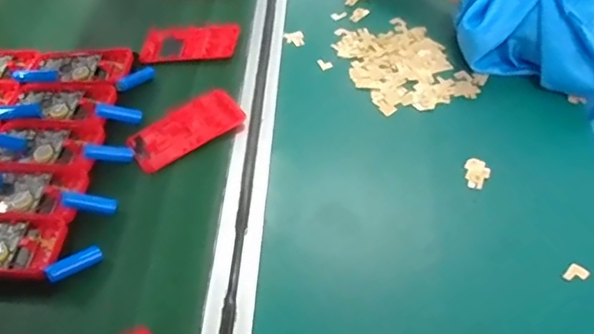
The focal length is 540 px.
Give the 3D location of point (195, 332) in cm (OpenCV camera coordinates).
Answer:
(-8.2, 13.2, 41.7)

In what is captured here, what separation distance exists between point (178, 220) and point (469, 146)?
28.7 centimetres

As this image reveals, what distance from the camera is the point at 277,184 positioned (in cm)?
53.1

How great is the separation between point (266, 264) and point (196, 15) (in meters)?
0.39

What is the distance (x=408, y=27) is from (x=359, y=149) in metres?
0.21

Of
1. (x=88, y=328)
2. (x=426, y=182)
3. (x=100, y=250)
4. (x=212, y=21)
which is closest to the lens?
(x=88, y=328)

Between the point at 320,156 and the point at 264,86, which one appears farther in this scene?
the point at 264,86

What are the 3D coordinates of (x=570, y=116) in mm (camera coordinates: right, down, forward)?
(263, -46, 593)

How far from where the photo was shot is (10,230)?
0.47 metres

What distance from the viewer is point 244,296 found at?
44.5 centimetres

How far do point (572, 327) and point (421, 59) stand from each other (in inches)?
12.68

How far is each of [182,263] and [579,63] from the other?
41.6 centimetres

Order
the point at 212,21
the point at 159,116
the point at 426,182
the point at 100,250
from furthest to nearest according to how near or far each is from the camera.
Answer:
the point at 212,21 > the point at 159,116 > the point at 426,182 > the point at 100,250

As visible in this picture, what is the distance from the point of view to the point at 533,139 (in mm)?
571

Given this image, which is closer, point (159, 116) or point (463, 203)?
point (463, 203)

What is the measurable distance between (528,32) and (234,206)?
1.112 ft

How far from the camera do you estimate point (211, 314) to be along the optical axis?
43.0cm

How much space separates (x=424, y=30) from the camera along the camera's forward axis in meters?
0.68

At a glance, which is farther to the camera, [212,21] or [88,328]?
[212,21]

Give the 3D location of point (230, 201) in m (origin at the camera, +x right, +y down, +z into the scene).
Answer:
(-0.065, 0.033, 0.510)

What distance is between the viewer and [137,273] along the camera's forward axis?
45.9cm

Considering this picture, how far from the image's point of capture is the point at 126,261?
0.47m

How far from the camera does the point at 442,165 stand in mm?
539
